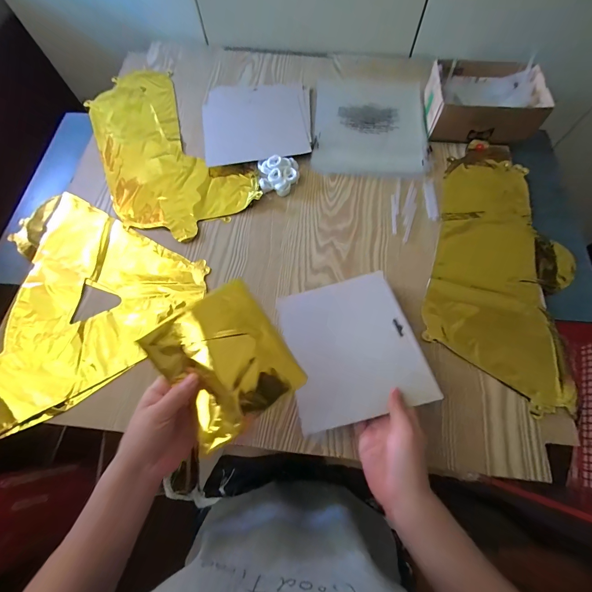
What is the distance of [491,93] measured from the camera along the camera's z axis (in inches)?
21.17

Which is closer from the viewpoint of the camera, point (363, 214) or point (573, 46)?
point (363, 214)

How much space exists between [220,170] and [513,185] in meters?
0.523

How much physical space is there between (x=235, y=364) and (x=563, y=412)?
42.0 cm

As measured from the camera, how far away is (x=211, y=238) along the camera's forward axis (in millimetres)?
485

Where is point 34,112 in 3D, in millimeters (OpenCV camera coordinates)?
(-837, -588, 924)

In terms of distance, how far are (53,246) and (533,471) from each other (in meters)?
0.771

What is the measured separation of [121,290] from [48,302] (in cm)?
10.6

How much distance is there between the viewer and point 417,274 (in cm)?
44.9

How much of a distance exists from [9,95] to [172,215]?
857mm

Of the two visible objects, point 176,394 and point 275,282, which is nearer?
point 176,394

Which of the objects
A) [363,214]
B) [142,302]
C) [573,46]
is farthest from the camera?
[573,46]

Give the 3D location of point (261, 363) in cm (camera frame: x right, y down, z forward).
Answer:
(-3.6, 7.2, 30.7)

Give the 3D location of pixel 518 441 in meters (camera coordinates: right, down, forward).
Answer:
(0.278, 0.183, 0.361)

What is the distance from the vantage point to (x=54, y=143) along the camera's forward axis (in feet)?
1.964

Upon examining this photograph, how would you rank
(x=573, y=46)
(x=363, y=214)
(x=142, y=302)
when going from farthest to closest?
(x=573, y=46) → (x=363, y=214) → (x=142, y=302)

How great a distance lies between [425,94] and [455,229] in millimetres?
310

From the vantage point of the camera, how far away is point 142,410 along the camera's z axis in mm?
287

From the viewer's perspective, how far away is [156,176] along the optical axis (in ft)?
1.744

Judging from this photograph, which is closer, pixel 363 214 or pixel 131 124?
pixel 363 214

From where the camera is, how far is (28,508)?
2.633 feet

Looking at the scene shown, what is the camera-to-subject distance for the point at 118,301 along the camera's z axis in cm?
44.4

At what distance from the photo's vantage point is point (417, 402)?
1.079 ft
